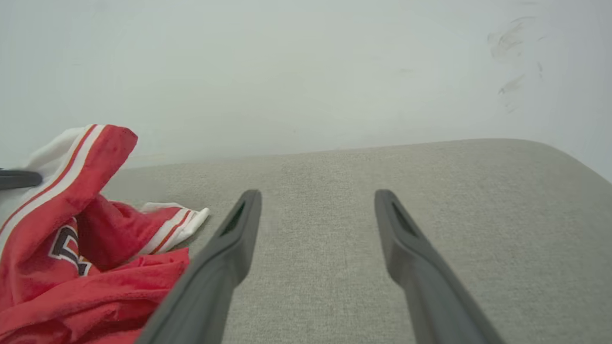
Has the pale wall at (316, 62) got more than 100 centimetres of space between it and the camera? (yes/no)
no
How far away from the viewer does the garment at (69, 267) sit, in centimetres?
approximately 20.2 centimetres
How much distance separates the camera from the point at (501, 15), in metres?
approximately 0.495 metres
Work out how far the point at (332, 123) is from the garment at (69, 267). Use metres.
approximately 0.501 metres
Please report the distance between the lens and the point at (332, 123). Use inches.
approximately 24.1 inches
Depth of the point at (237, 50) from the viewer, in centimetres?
approximately 55.0 centimetres
